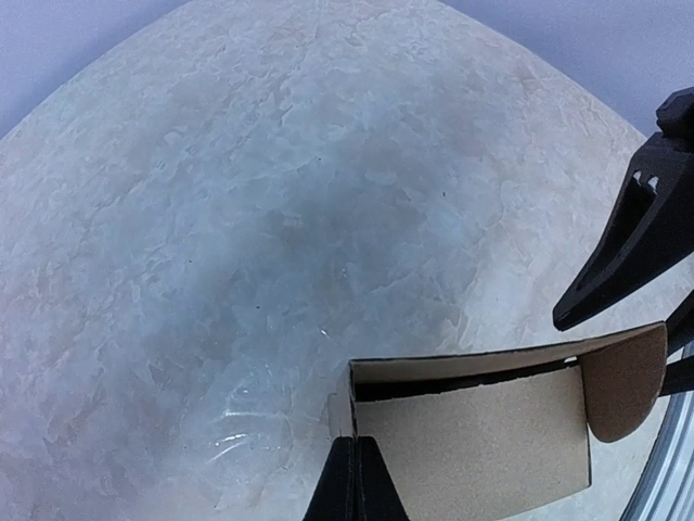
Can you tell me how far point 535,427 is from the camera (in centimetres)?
13.4

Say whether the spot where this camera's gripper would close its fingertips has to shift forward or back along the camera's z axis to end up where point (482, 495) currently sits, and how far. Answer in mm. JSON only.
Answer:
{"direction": "forward", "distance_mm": 30}

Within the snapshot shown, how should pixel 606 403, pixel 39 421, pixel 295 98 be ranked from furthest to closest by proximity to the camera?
pixel 295 98, pixel 39 421, pixel 606 403

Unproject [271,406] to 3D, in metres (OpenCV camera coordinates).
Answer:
(-0.048, 0.092, 0.228)

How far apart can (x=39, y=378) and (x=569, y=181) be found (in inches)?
19.27

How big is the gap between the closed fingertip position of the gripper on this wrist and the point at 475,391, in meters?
0.065

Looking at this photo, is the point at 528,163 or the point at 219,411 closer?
the point at 219,411

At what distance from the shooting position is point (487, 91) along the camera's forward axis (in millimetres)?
362

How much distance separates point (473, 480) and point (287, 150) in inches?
10.64

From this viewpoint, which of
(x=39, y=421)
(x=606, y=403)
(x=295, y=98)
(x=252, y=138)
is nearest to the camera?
(x=606, y=403)

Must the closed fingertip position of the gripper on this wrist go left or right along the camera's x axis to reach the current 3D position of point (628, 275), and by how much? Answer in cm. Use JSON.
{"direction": "right", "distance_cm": 8.5}

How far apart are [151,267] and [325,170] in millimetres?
155

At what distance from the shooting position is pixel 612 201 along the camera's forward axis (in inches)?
12.69

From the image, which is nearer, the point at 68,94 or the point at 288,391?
the point at 288,391

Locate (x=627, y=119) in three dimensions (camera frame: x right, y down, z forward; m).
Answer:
(0.377, -0.191, 0.397)

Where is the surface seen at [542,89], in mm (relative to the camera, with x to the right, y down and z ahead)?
(228, -201, 378)

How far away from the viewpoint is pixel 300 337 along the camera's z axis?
0.812 ft

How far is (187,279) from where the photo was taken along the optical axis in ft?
0.839

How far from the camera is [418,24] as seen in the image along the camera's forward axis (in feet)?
1.323

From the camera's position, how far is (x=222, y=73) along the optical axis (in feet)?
1.115

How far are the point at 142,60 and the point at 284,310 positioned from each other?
0.332 m

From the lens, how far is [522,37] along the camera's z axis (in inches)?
17.87

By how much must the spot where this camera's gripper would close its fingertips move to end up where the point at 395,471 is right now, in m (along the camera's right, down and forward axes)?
(0.016, 0.026, 0.031)

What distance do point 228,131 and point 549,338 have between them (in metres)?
0.313

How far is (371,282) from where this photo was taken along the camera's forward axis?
0.267 m

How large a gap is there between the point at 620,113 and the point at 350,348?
1.563ft

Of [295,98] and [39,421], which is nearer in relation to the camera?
[39,421]
